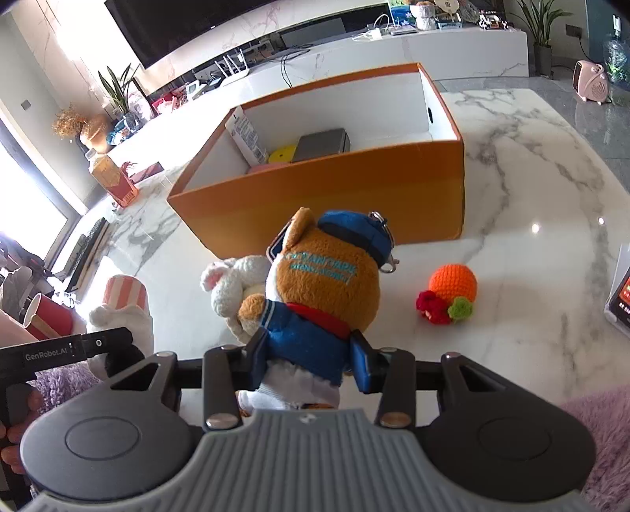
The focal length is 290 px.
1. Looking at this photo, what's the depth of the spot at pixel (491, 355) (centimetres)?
20.3
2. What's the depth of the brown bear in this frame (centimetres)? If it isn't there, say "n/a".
11.5
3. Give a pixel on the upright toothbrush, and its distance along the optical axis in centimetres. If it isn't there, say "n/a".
n/a
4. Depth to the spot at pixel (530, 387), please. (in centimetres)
17.3
